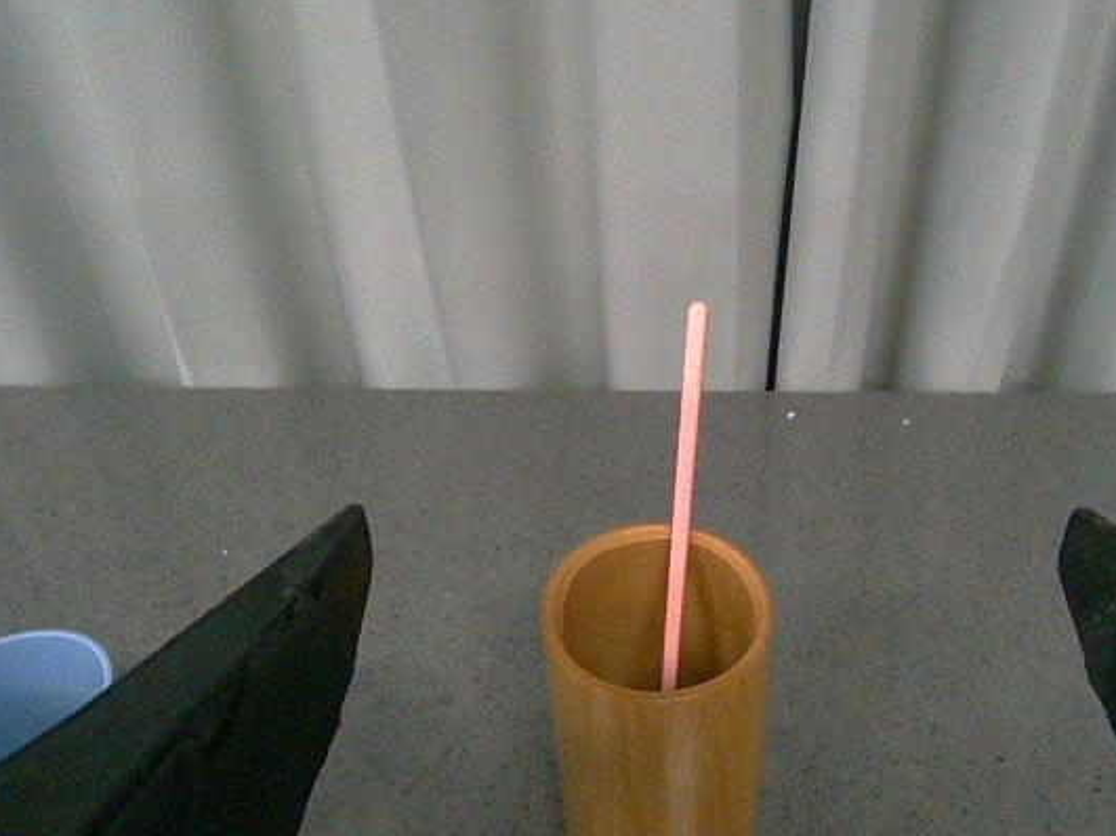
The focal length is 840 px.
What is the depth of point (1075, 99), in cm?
53.8
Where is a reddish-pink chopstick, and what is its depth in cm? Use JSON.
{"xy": [698, 320], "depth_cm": 30.8}
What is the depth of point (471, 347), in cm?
64.1
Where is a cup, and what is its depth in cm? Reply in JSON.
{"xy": [656, 761], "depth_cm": 26.9}
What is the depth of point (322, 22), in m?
0.513
